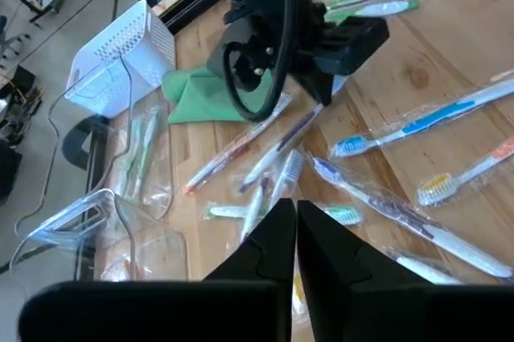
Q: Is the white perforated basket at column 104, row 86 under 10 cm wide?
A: no
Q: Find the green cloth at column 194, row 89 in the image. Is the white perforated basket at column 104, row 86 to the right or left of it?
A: left
